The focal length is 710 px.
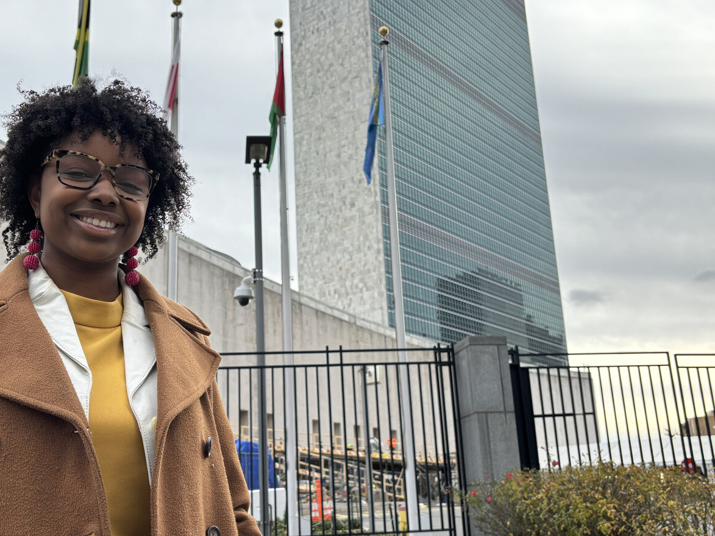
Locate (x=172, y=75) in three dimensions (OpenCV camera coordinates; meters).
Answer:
(-3.29, -3.44, 12.46)

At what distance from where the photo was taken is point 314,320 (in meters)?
40.8

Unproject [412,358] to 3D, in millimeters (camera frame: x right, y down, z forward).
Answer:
(3100, 5156, 41154)

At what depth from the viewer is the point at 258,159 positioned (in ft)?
39.2

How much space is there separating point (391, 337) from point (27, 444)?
155 feet

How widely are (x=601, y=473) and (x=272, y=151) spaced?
328 inches

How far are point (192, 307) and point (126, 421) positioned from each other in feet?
102

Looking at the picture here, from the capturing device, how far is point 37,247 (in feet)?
6.11

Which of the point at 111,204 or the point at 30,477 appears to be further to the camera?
the point at 111,204

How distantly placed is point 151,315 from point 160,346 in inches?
5.4

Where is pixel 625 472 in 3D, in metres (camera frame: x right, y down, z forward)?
(2.62, 2.02, 7.35)

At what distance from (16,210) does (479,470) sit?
7527 mm

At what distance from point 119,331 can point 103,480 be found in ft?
1.41

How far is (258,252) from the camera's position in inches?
461

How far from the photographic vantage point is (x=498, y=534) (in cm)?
785

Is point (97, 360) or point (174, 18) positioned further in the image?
point (174, 18)

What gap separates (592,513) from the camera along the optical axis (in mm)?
6934

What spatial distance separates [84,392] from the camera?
60.7 inches

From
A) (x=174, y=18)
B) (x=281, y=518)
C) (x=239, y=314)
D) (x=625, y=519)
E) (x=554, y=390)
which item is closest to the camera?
(x=625, y=519)

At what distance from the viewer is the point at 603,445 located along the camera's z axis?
35.0m

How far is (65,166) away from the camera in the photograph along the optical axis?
5.80ft

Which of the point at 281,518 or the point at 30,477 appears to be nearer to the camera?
the point at 30,477

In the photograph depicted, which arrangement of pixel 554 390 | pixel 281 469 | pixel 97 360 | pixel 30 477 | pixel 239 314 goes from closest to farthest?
pixel 30 477 → pixel 97 360 → pixel 281 469 → pixel 239 314 → pixel 554 390
